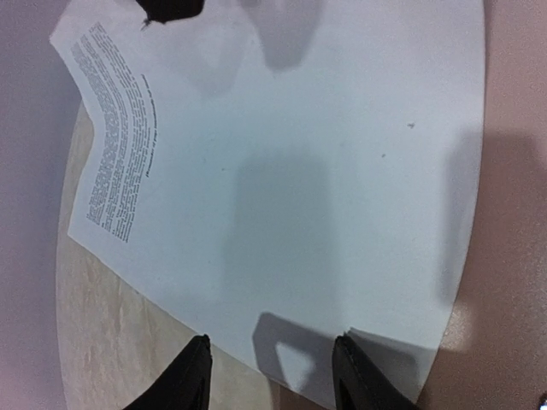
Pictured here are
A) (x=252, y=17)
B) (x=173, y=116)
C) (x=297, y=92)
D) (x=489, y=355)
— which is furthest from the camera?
(x=173, y=116)

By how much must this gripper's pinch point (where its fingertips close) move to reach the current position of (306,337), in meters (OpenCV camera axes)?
(0.013, 0.000, 0.010)

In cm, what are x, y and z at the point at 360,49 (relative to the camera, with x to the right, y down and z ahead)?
(3.7, -6.3, 10.6)

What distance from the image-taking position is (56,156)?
0.321 metres

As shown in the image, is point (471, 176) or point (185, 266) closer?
point (471, 176)

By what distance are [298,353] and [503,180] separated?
97mm

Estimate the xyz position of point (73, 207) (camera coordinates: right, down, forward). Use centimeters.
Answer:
(-21.0, 0.7, 26.1)

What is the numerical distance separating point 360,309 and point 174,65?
184 millimetres

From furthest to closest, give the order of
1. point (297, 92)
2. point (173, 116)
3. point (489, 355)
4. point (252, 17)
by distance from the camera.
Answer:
point (173, 116), point (252, 17), point (297, 92), point (489, 355)

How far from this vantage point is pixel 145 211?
0.174 metres

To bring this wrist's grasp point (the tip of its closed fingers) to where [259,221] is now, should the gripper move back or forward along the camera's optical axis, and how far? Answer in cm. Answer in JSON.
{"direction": "forward", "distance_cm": 3.0}

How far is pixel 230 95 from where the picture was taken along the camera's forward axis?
0.469 feet

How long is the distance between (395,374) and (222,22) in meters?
0.201

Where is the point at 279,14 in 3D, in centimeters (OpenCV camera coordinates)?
(0.4, -9.9, 13.3)

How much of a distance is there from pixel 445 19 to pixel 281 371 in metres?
0.158

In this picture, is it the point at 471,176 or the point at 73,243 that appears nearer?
the point at 471,176

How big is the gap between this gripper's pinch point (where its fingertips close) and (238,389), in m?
0.047

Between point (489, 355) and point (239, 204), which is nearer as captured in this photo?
point (489, 355)

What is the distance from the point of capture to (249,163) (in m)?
0.130

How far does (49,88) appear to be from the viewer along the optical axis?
0.306 m

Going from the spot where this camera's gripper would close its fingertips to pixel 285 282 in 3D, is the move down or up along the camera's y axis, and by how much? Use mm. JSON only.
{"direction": "up", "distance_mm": 21}

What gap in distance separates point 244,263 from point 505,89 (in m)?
0.125

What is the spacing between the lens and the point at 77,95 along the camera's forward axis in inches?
13.42

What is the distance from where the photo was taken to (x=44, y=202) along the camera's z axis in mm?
306

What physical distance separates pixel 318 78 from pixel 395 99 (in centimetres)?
3.5

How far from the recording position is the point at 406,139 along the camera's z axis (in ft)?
0.302

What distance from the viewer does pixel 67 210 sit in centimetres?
27.9
